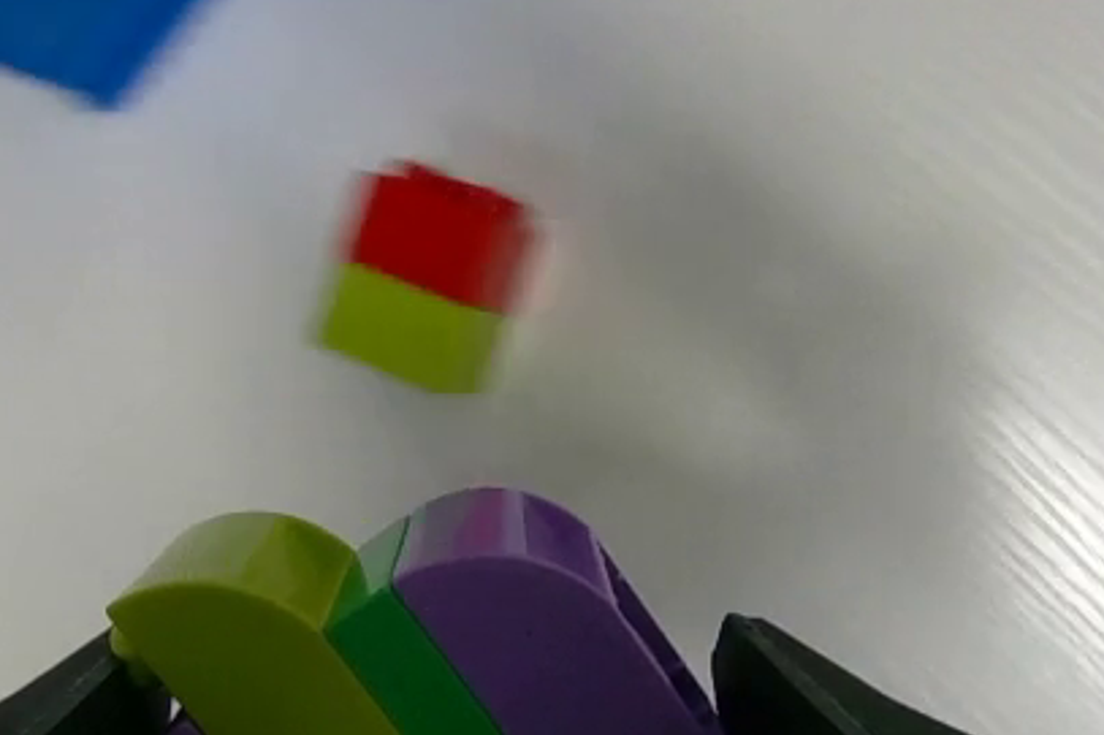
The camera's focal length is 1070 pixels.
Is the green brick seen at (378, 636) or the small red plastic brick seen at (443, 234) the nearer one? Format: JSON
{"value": "green brick"}
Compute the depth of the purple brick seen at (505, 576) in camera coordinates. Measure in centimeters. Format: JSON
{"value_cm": 10.9}
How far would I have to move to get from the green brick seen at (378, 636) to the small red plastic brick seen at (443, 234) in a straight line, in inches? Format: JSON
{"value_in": 5.1}
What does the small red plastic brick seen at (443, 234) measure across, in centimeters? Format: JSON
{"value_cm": 2.4}
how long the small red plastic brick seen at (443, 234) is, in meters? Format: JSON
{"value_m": 0.036}
